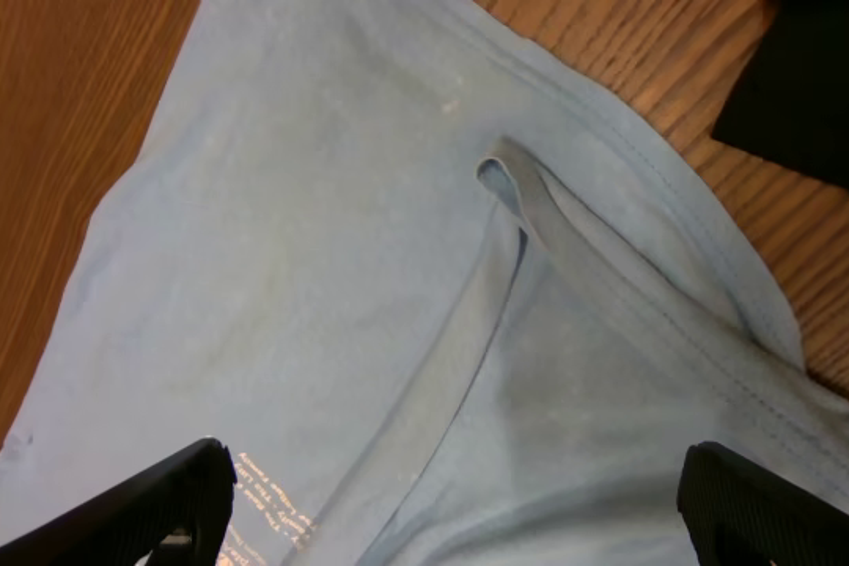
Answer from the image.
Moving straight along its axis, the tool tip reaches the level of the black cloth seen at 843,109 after 9.3 centimeters.
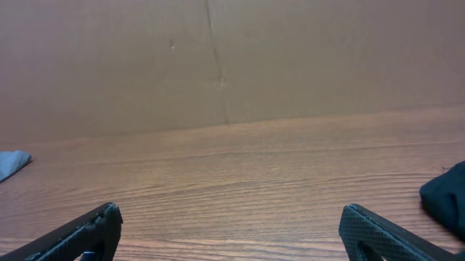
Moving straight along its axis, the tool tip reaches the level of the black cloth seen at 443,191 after 14.7 centimeters.
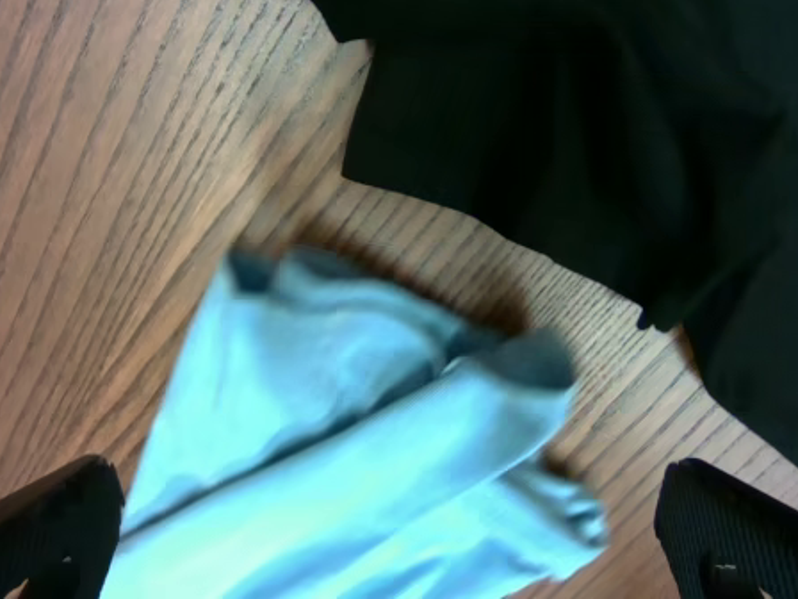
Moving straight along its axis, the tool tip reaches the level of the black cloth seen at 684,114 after 9.2 centimeters.
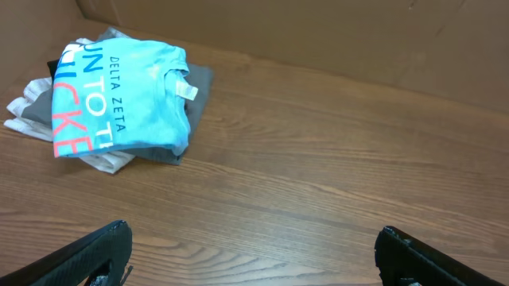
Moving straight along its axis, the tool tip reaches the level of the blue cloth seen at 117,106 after 34.1 centimeters.
